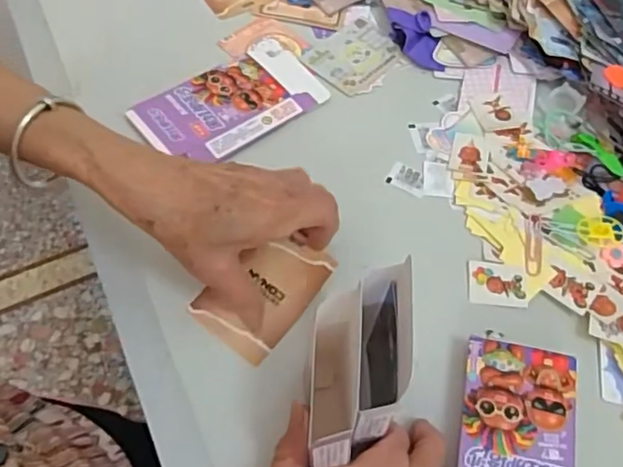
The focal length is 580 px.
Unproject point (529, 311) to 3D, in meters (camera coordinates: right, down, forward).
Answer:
(0.151, 0.053, 0.404)

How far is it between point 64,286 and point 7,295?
92 mm

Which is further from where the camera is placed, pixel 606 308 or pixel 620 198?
pixel 620 198

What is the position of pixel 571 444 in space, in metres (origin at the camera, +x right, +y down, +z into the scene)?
(0.150, 0.120, 0.343)

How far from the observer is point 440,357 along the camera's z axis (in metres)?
0.388

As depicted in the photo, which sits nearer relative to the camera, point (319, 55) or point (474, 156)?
point (474, 156)

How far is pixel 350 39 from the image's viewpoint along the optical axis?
528mm

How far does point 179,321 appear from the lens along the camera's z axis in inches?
15.43

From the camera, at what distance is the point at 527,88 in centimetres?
50.2

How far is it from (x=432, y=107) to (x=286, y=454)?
0.996 ft

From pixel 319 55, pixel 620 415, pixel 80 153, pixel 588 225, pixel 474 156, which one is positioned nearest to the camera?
pixel 80 153

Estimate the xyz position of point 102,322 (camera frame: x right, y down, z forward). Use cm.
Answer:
(-36.1, 15.0, 105.9)

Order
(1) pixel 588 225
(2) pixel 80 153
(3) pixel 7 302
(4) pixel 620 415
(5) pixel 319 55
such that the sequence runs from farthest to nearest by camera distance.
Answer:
(3) pixel 7 302
(5) pixel 319 55
(1) pixel 588 225
(4) pixel 620 415
(2) pixel 80 153

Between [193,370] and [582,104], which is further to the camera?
[582,104]

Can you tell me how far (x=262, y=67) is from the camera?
1.637 ft

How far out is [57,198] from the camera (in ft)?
3.865

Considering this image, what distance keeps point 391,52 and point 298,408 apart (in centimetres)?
32.9

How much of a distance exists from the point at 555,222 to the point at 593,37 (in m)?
0.189

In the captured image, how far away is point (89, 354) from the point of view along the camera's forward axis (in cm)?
103.4

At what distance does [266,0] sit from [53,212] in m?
0.786

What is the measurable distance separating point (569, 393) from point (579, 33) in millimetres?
319

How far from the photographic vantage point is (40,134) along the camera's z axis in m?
0.320

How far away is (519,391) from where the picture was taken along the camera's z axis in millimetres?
355
